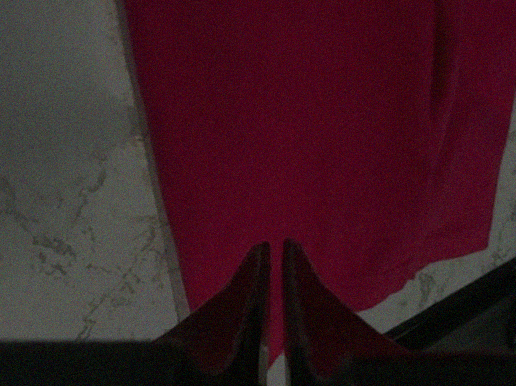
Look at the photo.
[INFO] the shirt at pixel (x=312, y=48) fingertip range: 91 mm
